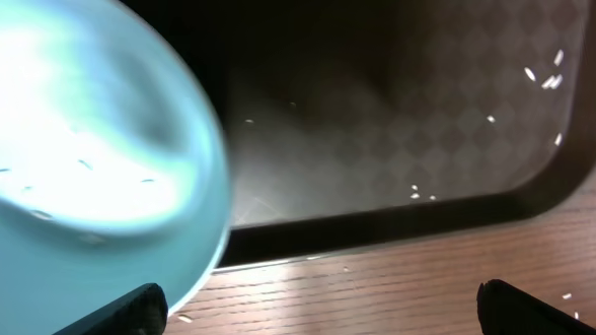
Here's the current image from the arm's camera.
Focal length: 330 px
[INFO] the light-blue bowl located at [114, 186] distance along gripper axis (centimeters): 5.6
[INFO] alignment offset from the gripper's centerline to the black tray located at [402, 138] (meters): right by 0.039, up by 0.022
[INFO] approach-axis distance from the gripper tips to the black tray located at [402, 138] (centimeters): 8.2
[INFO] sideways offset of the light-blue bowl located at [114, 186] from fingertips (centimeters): left by 9.0
